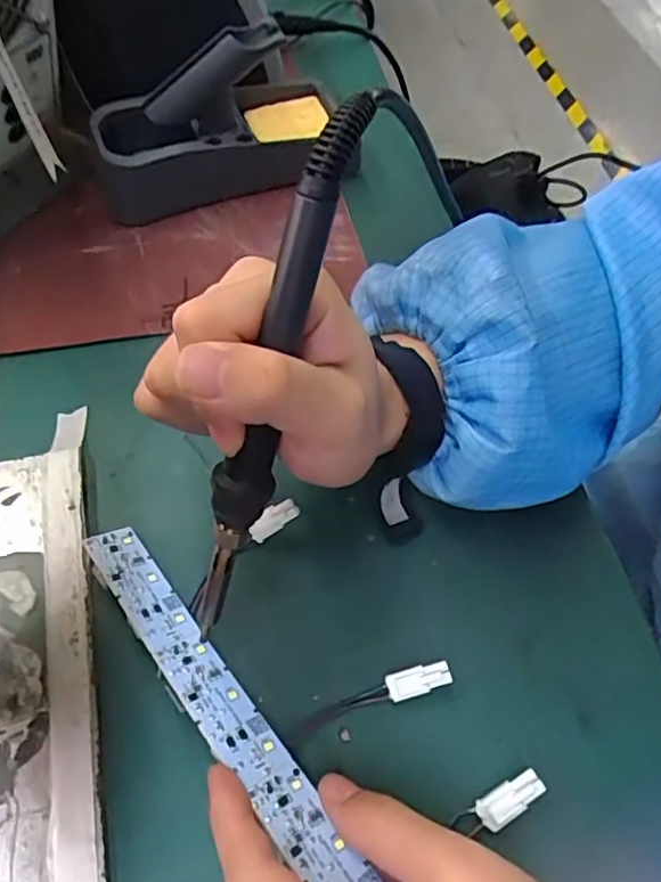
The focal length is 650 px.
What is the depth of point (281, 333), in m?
0.209
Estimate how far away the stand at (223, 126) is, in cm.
41.6
